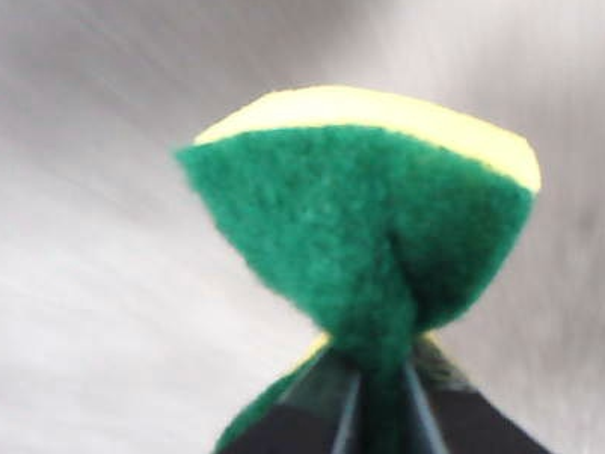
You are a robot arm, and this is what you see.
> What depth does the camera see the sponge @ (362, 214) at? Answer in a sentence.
Relative to the camera, the sponge @ (362, 214) sits at a depth of 10.6 cm.
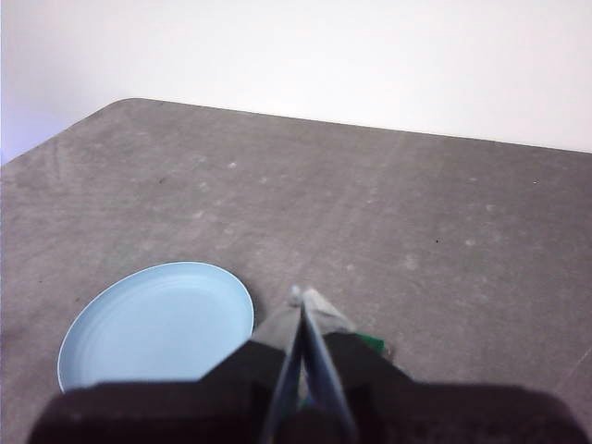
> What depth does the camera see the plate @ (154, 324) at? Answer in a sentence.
Relative to the camera, the plate @ (154, 324) sits at a depth of 47.2 cm.
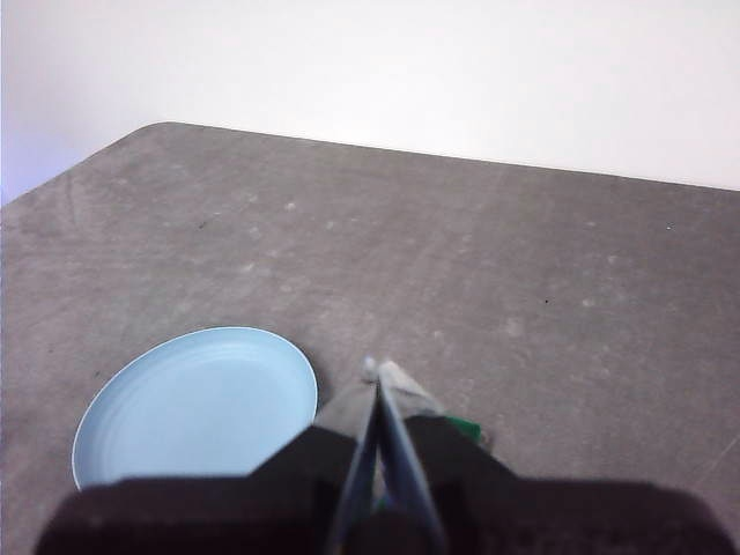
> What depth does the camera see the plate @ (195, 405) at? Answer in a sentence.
Relative to the camera, the plate @ (195, 405) sits at a depth of 47.2 cm.
